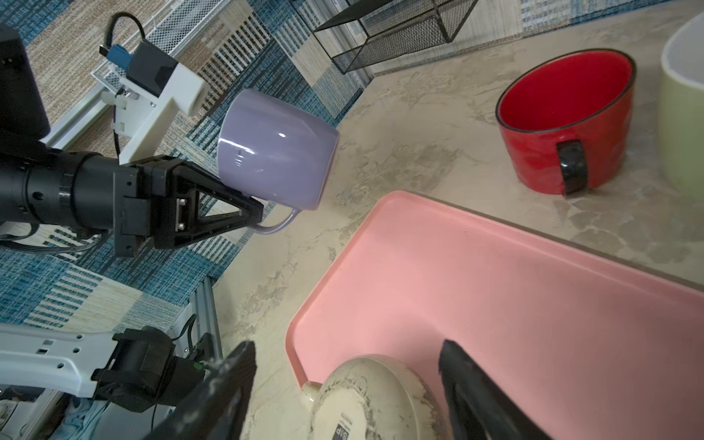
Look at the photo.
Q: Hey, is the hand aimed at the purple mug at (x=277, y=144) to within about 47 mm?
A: Nope.
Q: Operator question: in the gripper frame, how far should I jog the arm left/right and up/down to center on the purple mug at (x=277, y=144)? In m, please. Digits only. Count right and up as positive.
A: [-0.053, 0.048]
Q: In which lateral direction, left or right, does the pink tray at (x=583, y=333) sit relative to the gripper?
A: right
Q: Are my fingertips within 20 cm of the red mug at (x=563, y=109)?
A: Nope.
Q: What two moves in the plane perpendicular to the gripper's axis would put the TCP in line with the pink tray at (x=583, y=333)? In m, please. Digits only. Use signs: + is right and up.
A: [0.172, -0.064]
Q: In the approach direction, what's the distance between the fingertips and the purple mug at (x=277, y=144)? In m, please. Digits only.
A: 0.138
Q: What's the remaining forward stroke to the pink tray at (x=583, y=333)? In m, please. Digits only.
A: 0.061
